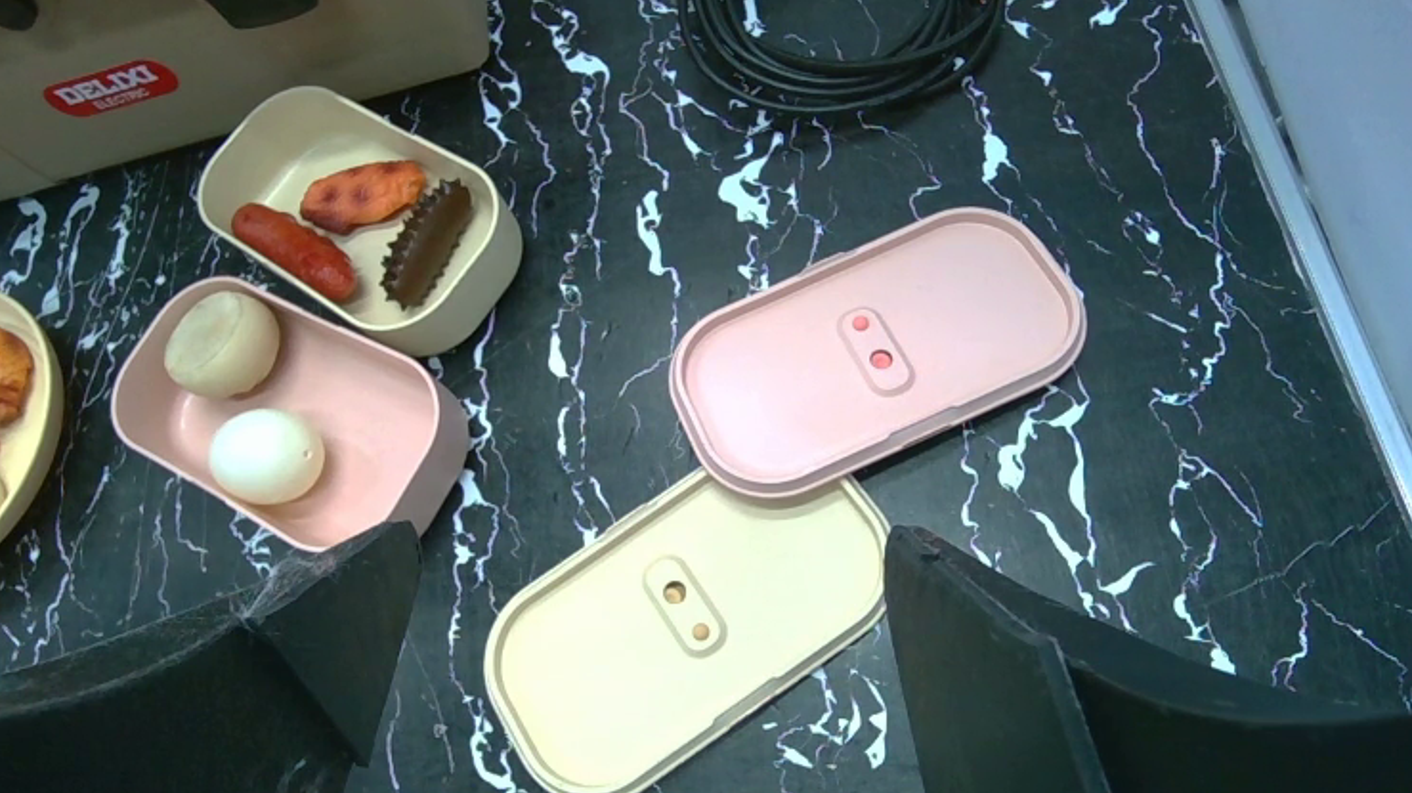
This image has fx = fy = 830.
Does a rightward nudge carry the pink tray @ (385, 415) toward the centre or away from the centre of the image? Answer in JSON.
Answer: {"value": "toward the centre"}
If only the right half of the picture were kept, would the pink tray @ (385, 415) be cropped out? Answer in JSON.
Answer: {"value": "yes"}
